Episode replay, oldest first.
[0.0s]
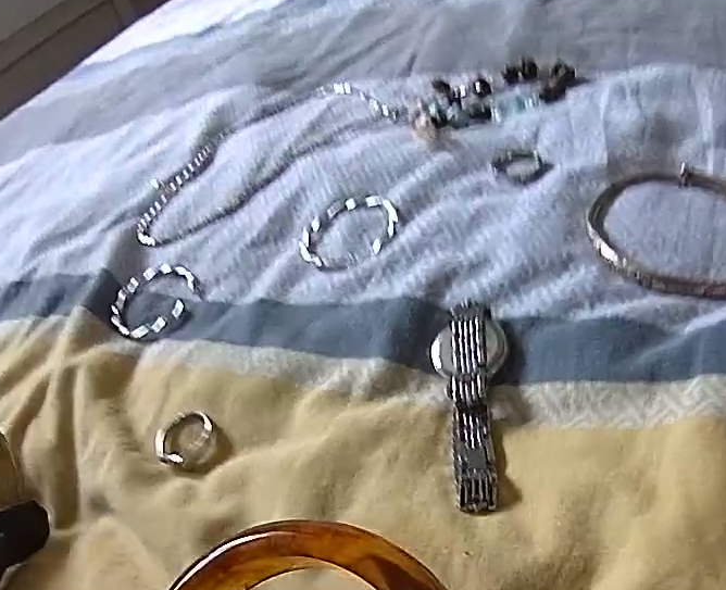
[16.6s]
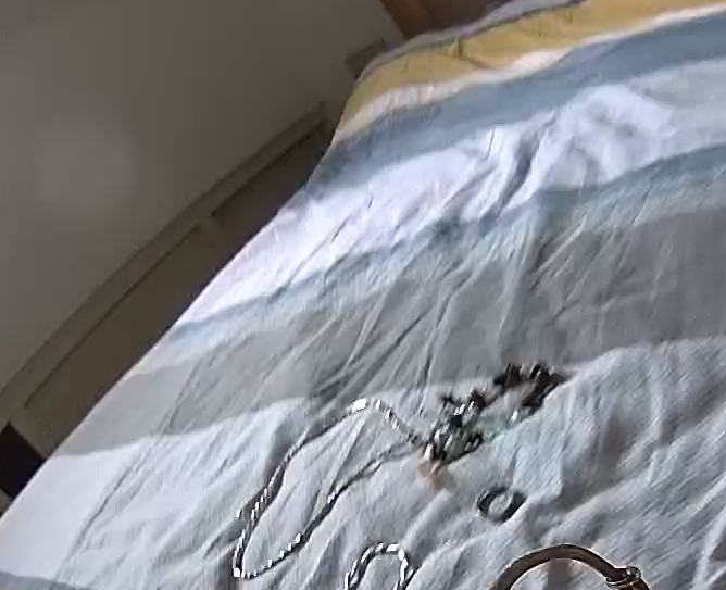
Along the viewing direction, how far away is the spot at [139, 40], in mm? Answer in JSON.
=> {"answer_mm": 1805}
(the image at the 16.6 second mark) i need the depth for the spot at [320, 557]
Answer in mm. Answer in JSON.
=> {"answer_mm": 345}
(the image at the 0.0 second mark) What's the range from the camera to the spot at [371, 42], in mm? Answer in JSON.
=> {"answer_mm": 448}
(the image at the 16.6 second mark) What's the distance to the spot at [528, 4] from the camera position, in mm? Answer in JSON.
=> {"answer_mm": 1402}
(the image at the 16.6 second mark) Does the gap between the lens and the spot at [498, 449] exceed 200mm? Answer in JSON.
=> {"answer": true}
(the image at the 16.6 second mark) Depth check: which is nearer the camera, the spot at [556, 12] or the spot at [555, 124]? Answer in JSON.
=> {"answer": "spot at [555, 124]"}
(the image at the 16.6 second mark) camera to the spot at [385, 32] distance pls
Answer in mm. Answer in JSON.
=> {"answer_mm": 1998}
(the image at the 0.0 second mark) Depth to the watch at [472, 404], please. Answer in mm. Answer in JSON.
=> {"answer_mm": 175}
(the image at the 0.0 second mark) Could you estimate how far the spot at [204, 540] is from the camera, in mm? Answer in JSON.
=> {"answer_mm": 167}
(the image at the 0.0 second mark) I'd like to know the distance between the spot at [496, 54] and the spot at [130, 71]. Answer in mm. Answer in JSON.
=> {"answer_mm": 459}
